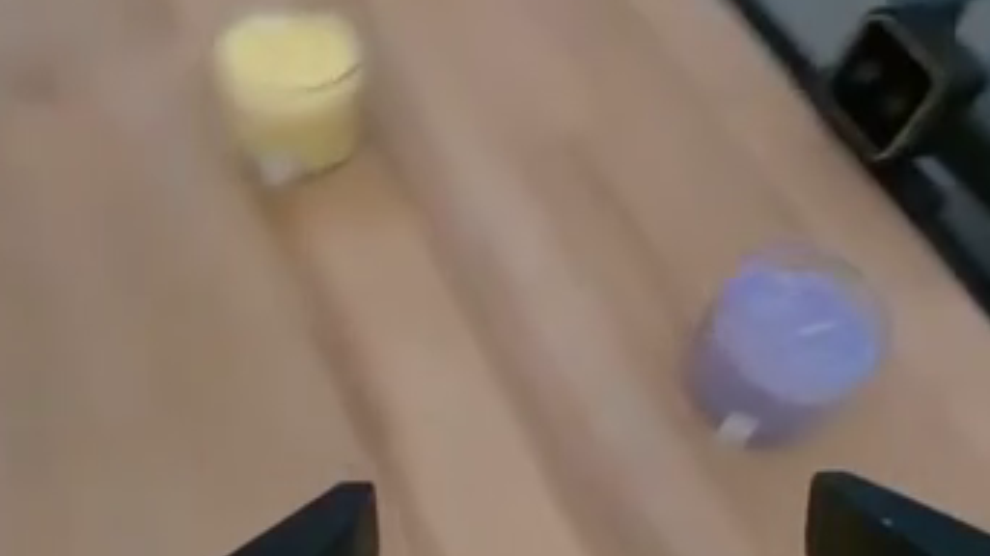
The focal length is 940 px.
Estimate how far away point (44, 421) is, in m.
0.27
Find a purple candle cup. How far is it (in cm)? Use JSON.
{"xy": [788, 337], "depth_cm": 28.0}
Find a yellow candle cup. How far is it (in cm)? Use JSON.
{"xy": [290, 88], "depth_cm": 30.0}
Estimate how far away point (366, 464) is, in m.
0.28
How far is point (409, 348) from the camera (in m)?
0.30
